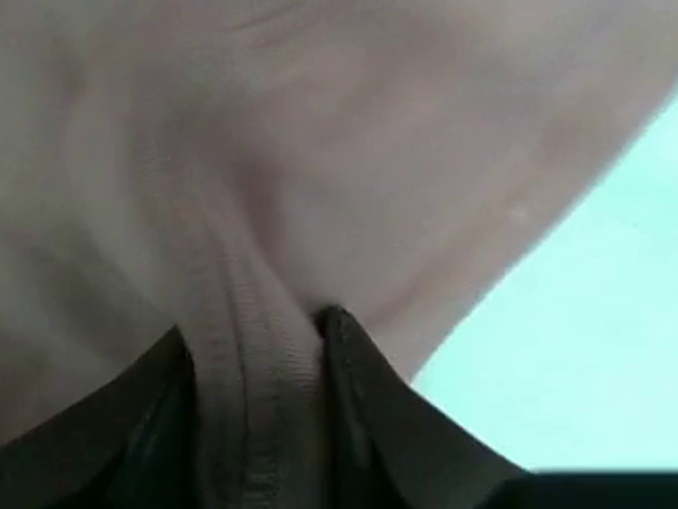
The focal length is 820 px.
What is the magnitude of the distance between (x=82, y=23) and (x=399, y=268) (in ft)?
0.214

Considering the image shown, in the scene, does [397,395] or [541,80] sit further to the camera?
[541,80]

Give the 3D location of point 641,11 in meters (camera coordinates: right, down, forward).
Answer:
(0.051, -0.041, 0.138)

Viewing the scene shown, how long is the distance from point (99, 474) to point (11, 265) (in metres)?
0.068

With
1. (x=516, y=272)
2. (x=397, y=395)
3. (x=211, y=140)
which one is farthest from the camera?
(x=516, y=272)

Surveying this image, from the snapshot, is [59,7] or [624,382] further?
[624,382]

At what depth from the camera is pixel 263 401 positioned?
12.2 centimetres

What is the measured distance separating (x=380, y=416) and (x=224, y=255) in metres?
0.042

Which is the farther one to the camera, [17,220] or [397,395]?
[17,220]

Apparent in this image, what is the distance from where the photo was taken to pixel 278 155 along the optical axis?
0.429 feet

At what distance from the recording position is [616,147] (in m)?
0.148

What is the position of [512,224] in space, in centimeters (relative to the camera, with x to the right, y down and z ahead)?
(3.1, -0.5, 14.7)

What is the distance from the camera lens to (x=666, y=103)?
0.488 ft

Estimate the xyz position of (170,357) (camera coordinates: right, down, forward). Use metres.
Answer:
(-0.024, 0.015, 0.116)

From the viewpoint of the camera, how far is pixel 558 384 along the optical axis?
17.4cm

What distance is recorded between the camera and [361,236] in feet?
0.453

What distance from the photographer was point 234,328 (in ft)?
0.406

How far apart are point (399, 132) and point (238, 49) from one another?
0.097 feet

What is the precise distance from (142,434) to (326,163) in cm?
6.0

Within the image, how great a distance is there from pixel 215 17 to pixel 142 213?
0.105ft

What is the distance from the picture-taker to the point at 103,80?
0.124 meters

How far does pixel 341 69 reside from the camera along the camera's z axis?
0.427 feet

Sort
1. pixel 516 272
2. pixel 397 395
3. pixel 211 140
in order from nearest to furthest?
pixel 397 395 → pixel 211 140 → pixel 516 272
